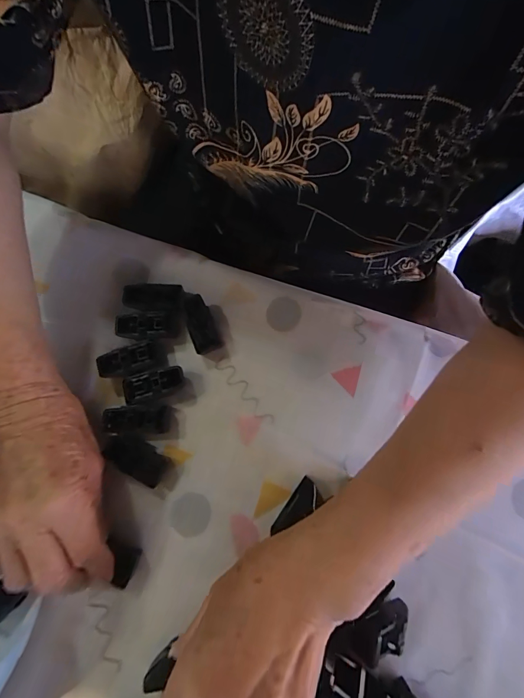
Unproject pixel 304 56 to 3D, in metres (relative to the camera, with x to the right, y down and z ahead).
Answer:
(0.022, -0.153, 0.176)

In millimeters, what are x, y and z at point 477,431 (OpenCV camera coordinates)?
(126, 46, 215)

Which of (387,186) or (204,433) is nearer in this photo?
(387,186)

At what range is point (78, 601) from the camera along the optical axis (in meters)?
0.305

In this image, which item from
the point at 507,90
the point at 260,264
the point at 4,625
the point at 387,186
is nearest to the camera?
the point at 507,90

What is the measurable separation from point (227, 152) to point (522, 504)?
373 millimetres

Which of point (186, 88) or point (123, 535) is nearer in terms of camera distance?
point (186, 88)

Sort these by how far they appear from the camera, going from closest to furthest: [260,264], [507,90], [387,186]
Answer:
[507,90], [387,186], [260,264]

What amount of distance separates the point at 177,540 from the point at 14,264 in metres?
0.241

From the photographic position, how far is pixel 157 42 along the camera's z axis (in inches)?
8.80

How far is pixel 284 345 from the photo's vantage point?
1.077 ft

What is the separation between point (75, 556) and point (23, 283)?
0.190 m

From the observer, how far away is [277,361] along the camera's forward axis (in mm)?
327

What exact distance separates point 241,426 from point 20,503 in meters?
0.158

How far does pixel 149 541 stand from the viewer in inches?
12.20

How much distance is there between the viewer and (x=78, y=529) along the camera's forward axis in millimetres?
263

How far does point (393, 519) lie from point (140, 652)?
0.224 m

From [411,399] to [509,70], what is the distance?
0.235m

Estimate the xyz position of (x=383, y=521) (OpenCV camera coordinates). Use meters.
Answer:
(0.069, 0.095, 0.215)

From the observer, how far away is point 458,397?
240 mm

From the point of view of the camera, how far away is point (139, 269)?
0.342m

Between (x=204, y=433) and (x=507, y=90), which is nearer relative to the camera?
(x=507, y=90)

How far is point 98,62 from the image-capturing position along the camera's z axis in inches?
14.13
